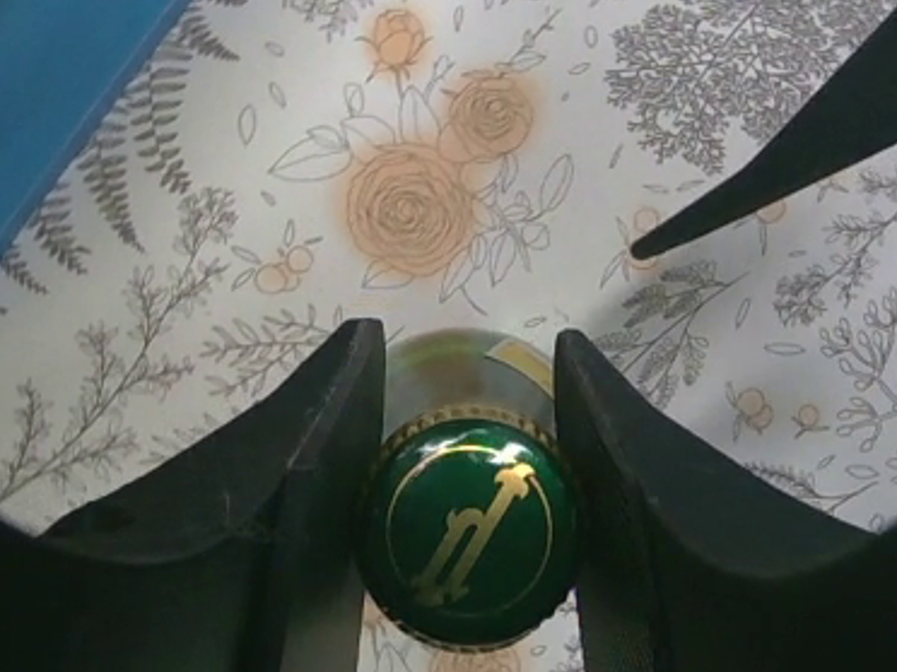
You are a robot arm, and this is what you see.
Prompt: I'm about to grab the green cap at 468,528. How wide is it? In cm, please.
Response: 1.7 centimetres

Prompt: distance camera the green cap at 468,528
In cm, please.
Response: 10.4 centimetres

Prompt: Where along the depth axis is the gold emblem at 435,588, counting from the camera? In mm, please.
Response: 103 millimetres

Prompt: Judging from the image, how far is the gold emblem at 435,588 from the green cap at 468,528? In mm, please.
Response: 7 millimetres

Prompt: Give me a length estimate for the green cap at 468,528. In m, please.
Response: 0.027 metres

